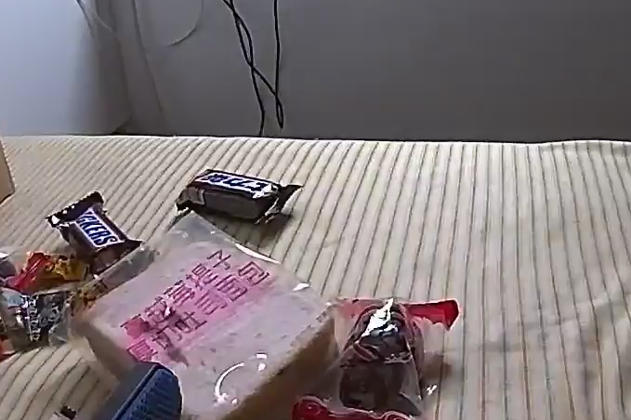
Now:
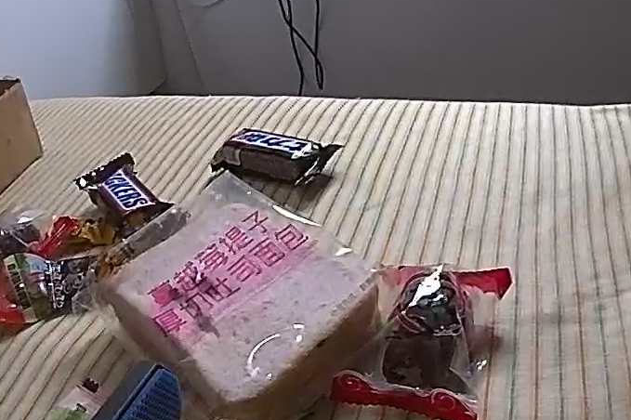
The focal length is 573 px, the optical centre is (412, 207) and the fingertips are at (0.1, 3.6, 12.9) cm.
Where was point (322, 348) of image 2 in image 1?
[283, 376]
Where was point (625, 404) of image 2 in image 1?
out of view
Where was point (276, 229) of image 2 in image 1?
[239, 265]
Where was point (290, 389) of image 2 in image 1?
[254, 414]
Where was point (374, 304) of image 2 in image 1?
[330, 335]
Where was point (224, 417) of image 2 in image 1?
out of view
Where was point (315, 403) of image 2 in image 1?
out of view
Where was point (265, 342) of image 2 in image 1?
[231, 371]
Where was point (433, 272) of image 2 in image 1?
[385, 305]
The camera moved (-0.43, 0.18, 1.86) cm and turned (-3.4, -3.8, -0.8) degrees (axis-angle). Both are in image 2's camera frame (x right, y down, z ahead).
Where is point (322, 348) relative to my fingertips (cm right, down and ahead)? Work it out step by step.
Match in image 1: (283, 376)
Lens distortion: too large to triangulate
Depth: about 19.8 cm
Right of the camera: about -3.2 cm
Down from the camera: about 5.1 cm
Offset = (right, down, depth) - fingertips = (-3.2, 5.1, 19.8) - (0.1, 3.6, 12.9) = (-3.3, 1.5, 6.9) cm
Would closing now pinch that exact spot? no
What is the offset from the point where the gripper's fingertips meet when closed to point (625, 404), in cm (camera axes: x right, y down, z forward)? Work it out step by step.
Match in image 1: out of view, so can't triangulate
Depth: about 19.7 cm
Right of the camera: about 8.1 cm
Down from the camera: about 7.5 cm
Offset = (right, down, depth) - fingertips = (8.1, 7.5, 19.7) - (0.1, 3.6, 12.9) = (8.0, 3.9, 6.8) cm
Would closing now pinch that exact spot? no
